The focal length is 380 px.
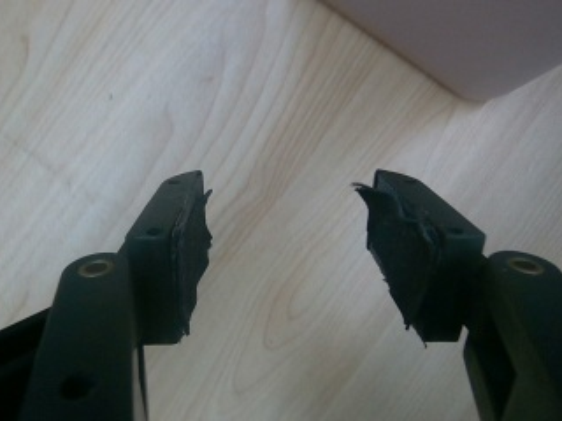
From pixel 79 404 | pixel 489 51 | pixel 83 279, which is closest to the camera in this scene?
pixel 79 404

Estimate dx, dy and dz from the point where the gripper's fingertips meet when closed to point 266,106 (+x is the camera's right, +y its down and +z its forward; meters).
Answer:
(-0.008, -0.055, 0.109)

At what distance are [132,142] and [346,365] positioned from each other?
174 millimetres

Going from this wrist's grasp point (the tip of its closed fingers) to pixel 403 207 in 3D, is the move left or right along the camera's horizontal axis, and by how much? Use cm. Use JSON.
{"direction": "right", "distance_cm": 3.0}

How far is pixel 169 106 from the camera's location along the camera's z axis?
0.707ft

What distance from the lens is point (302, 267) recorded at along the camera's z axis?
0.213 m

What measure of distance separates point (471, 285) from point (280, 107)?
0.159 metres

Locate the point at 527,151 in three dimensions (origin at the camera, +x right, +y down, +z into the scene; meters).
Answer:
(0.138, -0.033, 0.219)

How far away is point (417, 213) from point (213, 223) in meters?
0.141

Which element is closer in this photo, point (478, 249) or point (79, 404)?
point (79, 404)

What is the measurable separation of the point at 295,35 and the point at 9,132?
0.574 feet

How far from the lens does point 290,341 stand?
8.33 inches

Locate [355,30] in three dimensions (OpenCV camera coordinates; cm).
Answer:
(4.2, -10.3, 21.9)

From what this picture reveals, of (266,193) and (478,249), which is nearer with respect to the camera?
(478,249)

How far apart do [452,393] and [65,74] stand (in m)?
0.283

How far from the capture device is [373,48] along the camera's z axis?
218mm

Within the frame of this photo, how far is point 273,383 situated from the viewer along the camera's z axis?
0.690ft

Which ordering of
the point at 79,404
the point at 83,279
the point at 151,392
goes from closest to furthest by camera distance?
the point at 79,404 → the point at 83,279 → the point at 151,392

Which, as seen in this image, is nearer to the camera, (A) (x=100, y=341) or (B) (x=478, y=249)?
(A) (x=100, y=341)

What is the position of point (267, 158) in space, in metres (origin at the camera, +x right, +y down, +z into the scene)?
(-0.008, -0.029, 0.215)

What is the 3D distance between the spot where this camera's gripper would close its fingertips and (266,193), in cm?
10.7

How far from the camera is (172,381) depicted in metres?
0.210

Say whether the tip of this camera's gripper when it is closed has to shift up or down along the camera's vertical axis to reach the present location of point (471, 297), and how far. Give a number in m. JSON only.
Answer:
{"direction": "down", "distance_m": 0.023}

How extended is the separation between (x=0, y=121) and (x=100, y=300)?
0.210 metres

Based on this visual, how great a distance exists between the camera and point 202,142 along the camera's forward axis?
215 millimetres

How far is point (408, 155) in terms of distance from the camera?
217mm

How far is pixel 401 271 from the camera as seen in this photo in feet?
0.310
